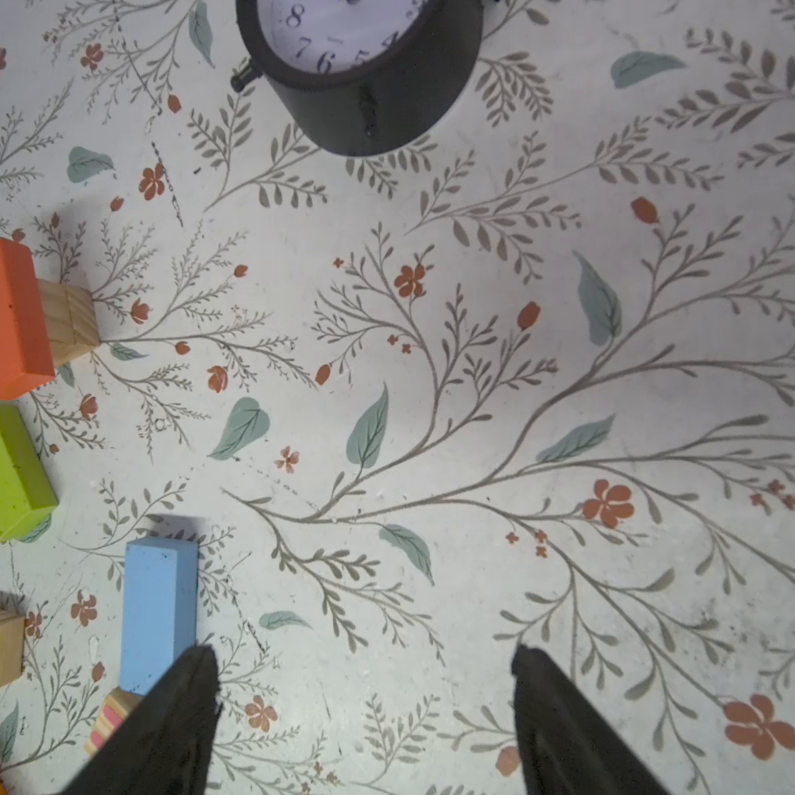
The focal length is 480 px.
1. In a left-right mirrored copy of the photo, which side of the blue block at (163, 561) is the green block at (6, 469) on, left or right?
right
2. Panning which way, right or left, would be sensible if you want the blue block at (163, 561) centred in the shot?
left
